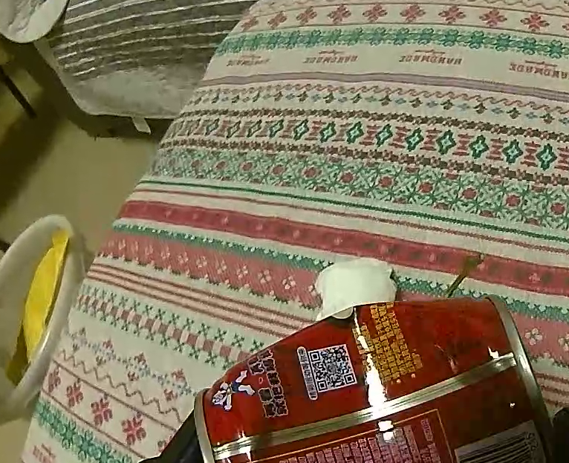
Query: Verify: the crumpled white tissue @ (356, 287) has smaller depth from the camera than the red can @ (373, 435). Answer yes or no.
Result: no
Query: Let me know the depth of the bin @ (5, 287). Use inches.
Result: 16.1in
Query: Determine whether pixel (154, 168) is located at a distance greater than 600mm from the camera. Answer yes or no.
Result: no
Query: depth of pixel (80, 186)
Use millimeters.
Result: 978mm
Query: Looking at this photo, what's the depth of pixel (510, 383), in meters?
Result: 0.087m
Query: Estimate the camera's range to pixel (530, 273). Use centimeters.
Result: 17.6cm
